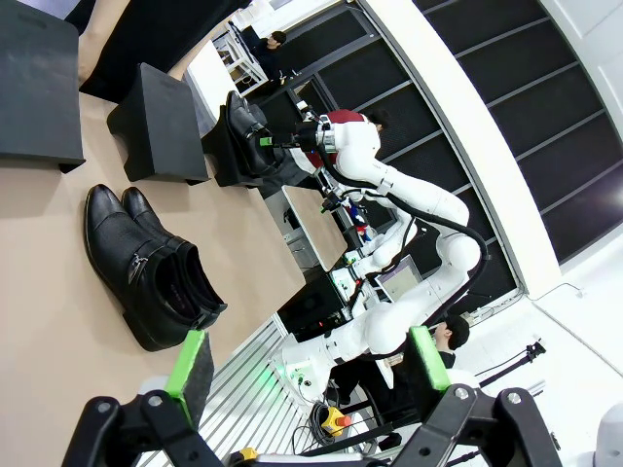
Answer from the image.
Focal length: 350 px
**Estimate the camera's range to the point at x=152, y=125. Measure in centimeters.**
Around 60.6 cm

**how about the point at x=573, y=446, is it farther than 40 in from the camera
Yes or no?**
Yes

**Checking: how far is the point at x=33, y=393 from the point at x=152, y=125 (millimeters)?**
Around 513 mm

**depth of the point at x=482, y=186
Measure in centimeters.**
Around 415.6 cm

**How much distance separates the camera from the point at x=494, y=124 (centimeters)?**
Around 394.9 cm

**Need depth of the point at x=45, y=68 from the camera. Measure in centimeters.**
Around 34.7 cm

